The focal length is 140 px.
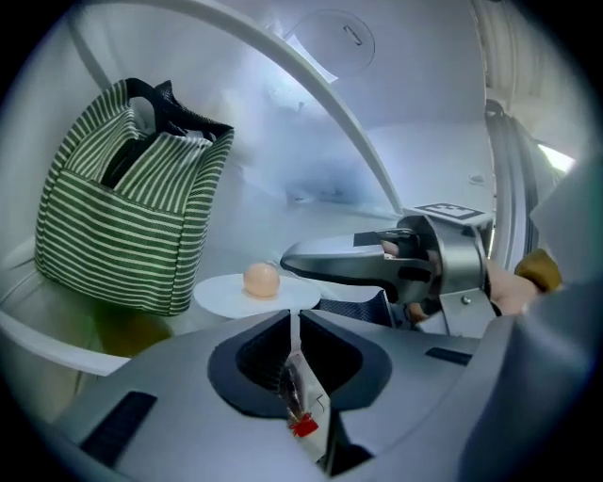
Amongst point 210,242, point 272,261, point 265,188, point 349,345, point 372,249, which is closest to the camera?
point 349,345

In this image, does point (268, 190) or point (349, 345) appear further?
point (268, 190)

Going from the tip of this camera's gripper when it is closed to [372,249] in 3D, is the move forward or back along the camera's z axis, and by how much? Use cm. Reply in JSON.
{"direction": "back", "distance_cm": 2.6}

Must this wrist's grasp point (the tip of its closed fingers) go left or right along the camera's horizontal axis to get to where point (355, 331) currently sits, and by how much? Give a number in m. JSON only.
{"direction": "right", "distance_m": 0.023}

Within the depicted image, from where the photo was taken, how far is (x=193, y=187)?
0.094m

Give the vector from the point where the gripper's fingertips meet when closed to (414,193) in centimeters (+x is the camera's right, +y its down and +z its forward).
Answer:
(18.4, -13.5, 8.6)

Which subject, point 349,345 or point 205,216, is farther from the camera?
point 205,216

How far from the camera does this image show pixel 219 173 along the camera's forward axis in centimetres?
10.8

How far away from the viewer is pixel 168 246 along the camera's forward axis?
8.2 cm

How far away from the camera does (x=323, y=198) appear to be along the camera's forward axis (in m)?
0.308

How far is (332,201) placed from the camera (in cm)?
30.6

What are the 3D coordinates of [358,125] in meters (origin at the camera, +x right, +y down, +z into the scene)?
(0.044, -0.087, 0.085)

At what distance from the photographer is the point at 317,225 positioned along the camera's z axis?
336 mm

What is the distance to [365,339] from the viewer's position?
0.060m

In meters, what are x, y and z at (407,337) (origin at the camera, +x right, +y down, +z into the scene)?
(0.055, 0.050, 0.055)

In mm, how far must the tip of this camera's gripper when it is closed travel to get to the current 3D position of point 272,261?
317

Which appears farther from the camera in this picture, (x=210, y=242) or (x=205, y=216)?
(x=210, y=242)

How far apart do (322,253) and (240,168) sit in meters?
0.304

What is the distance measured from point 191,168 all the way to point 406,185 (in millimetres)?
302

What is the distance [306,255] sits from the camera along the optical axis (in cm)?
10.6

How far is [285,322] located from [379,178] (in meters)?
0.164

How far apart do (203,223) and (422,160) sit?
1.107ft

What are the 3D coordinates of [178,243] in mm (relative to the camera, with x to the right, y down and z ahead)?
(-91, 1, 87)

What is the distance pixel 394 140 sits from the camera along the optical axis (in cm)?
23.0

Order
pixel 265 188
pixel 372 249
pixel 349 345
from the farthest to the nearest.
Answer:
pixel 265 188 → pixel 372 249 → pixel 349 345

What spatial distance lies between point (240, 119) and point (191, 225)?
0.696 ft
